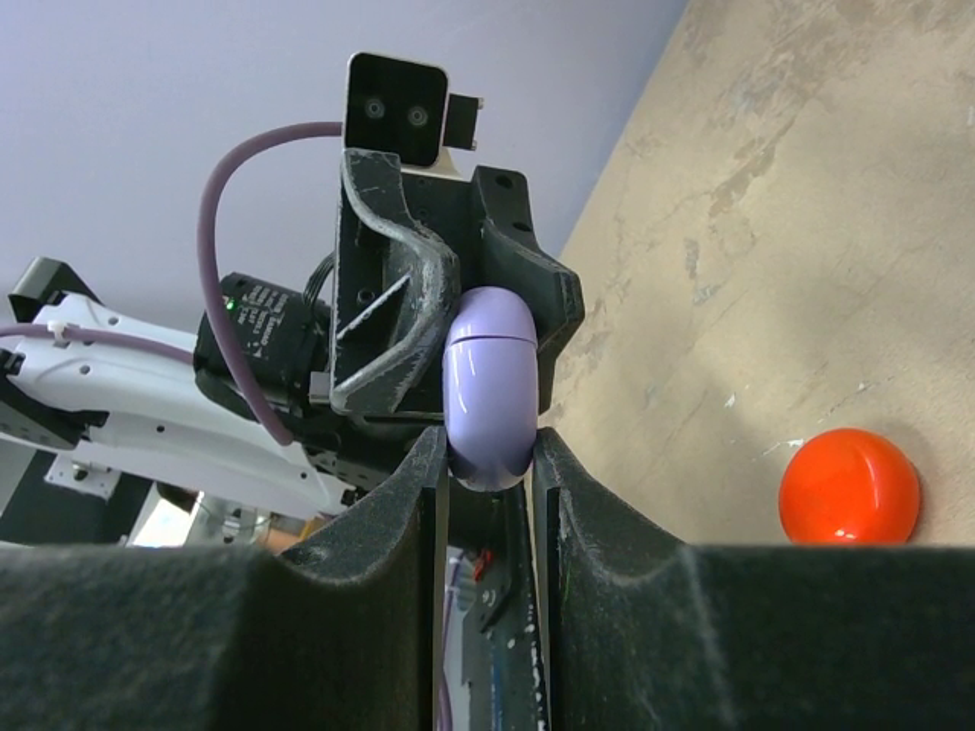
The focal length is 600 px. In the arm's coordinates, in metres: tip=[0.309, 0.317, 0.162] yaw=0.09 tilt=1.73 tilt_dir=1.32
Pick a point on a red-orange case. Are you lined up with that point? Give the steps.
Red-orange case: at (852, 486)
Where the gripper would land if it went straight down: (937, 601)
Error right in the picture ≈ 0.010 m (measured in the arm's xy plane; from this camera angle, the point appears left of the landing spot)
Error up in the picture ≈ 0.031 m
Picture right, in the arm's axes = (cos(yaw), sin(yaw)) = (cos(0.09), sin(0.09)) = (0.996, 0.090)
Picture up, in the arm's axes = (-sin(yaw), cos(yaw)) = (-0.090, 0.996)
Move = error right × picture right + error up × picture up = 0.010 × (0.996, 0.090) + 0.031 × (-0.090, 0.996) = (0.007, 0.032) m
Goal = tip + move = (0.309, 0.317) + (0.007, 0.032) = (0.316, 0.349) m
Length of the move = √(0.007² + 0.032²) = 0.033 m
Lined up (within 0.02 m)? 0.033 ≥ 0.02, so no
